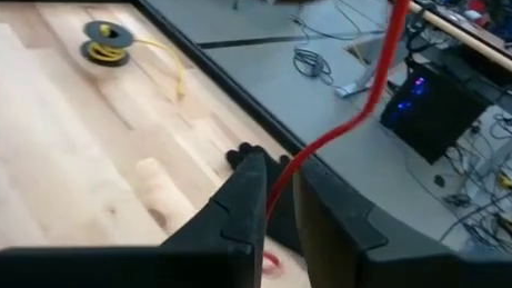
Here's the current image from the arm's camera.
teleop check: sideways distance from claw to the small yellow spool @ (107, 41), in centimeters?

Should be 20.2 cm to the left.

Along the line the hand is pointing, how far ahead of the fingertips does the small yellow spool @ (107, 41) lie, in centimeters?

Close to 39.2 cm.

